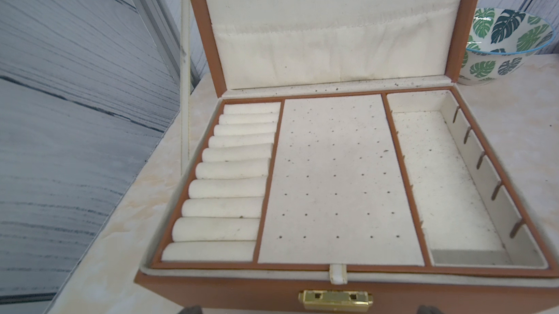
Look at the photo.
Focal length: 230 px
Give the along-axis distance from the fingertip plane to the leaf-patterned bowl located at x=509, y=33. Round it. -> It's 30 centimeters.
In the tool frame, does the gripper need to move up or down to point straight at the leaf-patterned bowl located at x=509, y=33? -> It's up in the gripper's frame.
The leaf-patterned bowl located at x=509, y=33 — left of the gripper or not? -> Nope.
